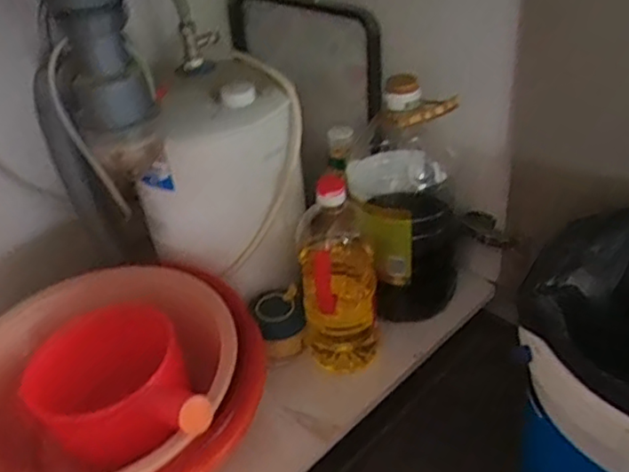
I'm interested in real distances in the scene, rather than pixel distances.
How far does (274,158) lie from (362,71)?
8.21 inches

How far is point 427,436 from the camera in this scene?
99.0cm

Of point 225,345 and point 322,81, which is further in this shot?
point 322,81

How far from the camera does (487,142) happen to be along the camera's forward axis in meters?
0.99

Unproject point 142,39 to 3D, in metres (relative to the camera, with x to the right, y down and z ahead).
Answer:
(-0.281, -0.322, 1.048)

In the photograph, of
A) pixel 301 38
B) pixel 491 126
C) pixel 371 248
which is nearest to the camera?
pixel 371 248

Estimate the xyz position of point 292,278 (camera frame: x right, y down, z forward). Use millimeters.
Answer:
(-31, 61, 927)

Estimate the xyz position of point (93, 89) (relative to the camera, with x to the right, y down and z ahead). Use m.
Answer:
(-0.228, -0.152, 0.662)

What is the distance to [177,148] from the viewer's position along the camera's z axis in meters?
0.88

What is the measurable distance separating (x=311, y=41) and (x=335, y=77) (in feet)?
0.24

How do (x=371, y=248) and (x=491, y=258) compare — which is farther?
(x=491, y=258)

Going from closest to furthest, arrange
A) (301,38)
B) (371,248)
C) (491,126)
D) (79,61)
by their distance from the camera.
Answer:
(79,61)
(371,248)
(491,126)
(301,38)

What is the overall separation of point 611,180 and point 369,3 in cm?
44.0

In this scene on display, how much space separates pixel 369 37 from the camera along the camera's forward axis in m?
0.90

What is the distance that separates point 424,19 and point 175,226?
450 millimetres

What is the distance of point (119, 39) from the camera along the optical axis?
24.93 inches

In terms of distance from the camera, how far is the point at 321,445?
808mm

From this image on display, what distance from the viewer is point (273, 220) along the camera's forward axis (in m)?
0.90

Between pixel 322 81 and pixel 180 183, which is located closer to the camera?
pixel 180 183

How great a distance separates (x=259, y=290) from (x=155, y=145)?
326 mm

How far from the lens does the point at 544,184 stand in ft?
2.76

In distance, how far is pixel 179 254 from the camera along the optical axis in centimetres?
93.6

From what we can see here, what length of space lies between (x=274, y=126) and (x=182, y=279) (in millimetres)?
229
